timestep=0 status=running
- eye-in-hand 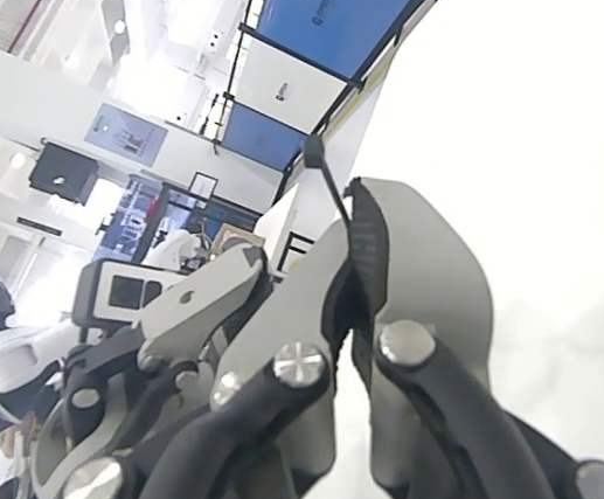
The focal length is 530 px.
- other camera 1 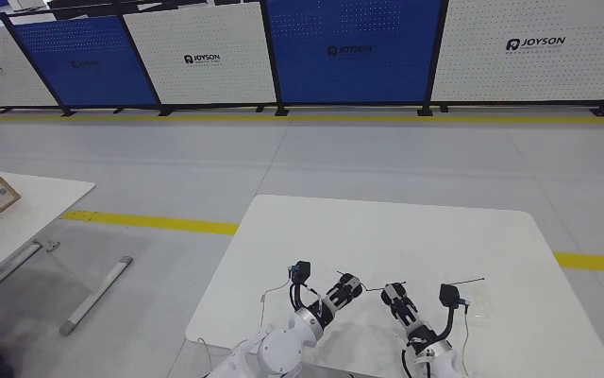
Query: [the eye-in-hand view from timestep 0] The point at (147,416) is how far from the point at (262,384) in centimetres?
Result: 13 cm.
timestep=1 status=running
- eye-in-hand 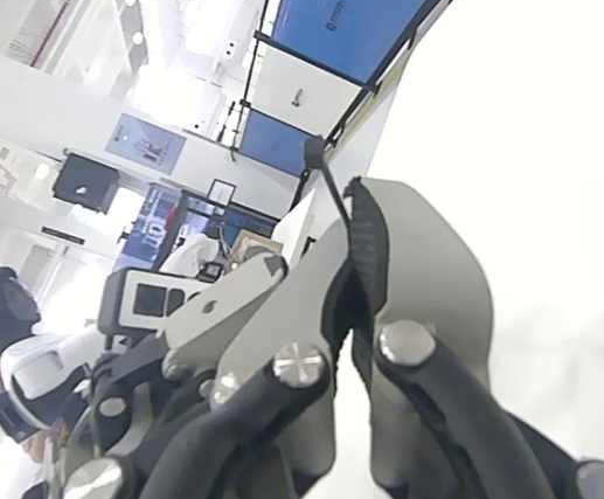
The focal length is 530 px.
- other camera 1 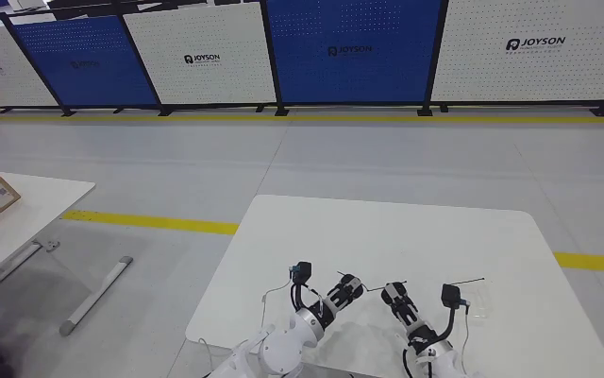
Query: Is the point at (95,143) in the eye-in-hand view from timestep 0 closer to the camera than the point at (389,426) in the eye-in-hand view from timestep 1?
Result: Nope.
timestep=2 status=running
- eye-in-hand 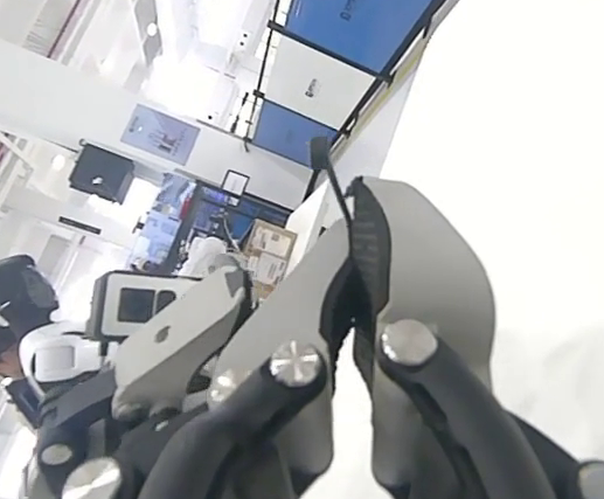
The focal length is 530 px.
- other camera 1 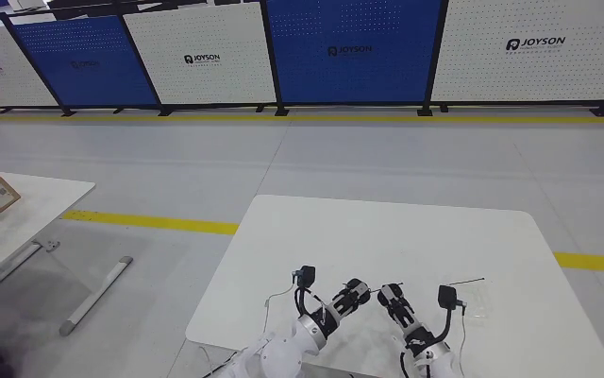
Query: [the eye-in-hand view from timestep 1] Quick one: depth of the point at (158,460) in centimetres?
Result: 8 cm.
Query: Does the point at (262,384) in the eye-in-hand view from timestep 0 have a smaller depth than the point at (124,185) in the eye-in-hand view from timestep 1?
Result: Yep.
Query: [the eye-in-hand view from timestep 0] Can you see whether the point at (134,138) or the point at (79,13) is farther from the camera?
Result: The point at (79,13).
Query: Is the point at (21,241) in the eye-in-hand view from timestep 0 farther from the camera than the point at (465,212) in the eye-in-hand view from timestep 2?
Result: Yep.
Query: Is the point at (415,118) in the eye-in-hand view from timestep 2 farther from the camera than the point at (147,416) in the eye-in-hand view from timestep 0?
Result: Yep.
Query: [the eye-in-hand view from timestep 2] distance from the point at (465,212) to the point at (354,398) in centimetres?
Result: 20 cm.
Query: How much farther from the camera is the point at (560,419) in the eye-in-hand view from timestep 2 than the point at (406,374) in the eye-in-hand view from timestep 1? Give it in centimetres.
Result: 12 cm.
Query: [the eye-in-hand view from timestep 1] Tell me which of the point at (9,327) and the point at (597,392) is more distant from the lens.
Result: The point at (9,327).
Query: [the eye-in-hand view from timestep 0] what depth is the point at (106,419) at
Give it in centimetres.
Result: 22 cm.
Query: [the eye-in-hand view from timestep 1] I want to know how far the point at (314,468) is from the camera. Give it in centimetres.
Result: 9 cm.
